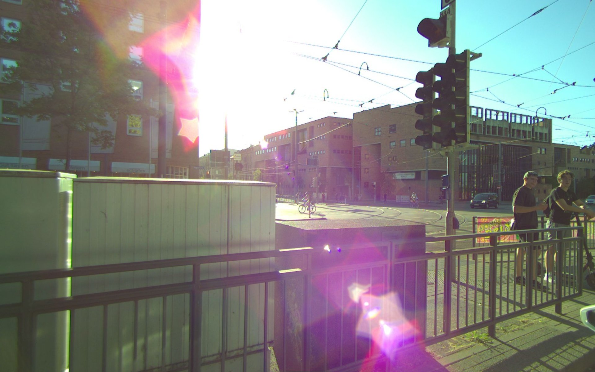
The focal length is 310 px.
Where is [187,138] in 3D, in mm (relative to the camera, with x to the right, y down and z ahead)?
(-10008, -4303, 27209)

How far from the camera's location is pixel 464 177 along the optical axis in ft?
214

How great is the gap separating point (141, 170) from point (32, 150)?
23.3ft

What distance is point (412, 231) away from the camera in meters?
12.0

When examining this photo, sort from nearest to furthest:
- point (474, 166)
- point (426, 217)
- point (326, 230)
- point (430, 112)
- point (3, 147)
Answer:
point (430, 112), point (326, 230), point (426, 217), point (3, 147), point (474, 166)

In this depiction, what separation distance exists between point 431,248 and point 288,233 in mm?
4757

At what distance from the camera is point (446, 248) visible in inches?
340

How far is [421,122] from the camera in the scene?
5.32 m

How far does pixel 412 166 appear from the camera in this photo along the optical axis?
211 ft

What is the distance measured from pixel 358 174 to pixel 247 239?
61.4m

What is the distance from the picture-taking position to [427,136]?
5.20m

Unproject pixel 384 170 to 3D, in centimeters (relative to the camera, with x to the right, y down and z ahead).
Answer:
(1730, -356, 6266)

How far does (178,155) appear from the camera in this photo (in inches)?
1057

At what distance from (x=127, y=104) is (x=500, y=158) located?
73077 millimetres

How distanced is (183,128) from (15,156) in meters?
11.6

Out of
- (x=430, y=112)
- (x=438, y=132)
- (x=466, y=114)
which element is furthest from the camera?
(x=430, y=112)

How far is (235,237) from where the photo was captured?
10.0 metres

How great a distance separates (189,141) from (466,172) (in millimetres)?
65045

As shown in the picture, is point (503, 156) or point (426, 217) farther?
point (503, 156)

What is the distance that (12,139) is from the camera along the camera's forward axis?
846 inches

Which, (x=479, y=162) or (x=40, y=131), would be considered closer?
(x=40, y=131)

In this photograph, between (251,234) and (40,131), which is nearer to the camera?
(251,234)

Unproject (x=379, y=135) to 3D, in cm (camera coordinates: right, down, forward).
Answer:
(1845, -1184, 7102)
